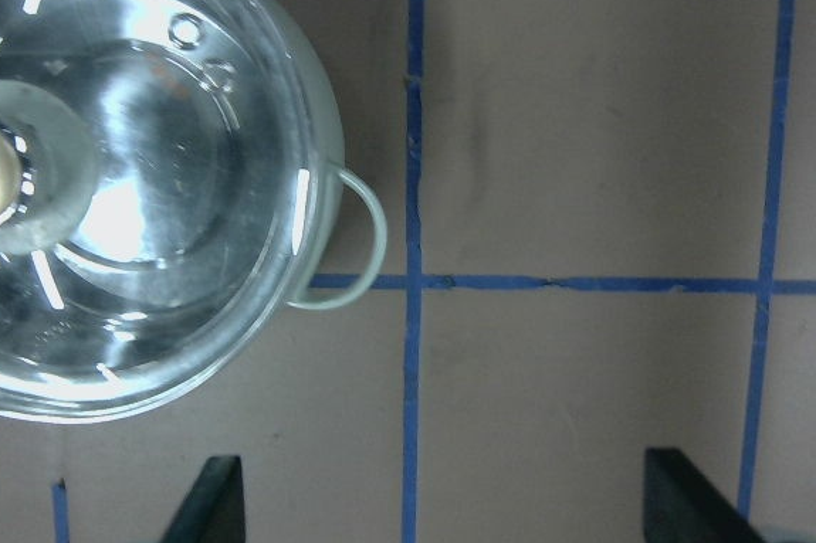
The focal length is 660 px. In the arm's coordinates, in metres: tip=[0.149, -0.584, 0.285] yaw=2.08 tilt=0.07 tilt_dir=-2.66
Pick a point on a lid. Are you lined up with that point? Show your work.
Lid: pixel (148, 216)
Going straight down, the gripper lands at: (409, 297)
Gap right in the image ≈ -0.156 m
Gap up in the image ≈ 0.059 m
Image right, in the arm's axes = (cos(yaw), sin(yaw)) = (cos(2.08), sin(2.08)) = (-0.487, 0.873)
Image up, in the arm's axes = (-sin(yaw), cos(yaw)) = (-0.873, -0.487)
Move = gap right * image right + gap up * image up = -0.156 * (-0.487, 0.873) + 0.059 * (-0.873, -0.487) = (0.024, -0.165) m
Goal = tip + move = (0.149, -0.584) + (0.024, -0.165) = (0.173, -0.749) m
Distance to move = sqrt(0.024^2 + (-0.165)^2) = 0.167 m
Lined up (within 0.02 m)? 0.167 >= 0.02, so no
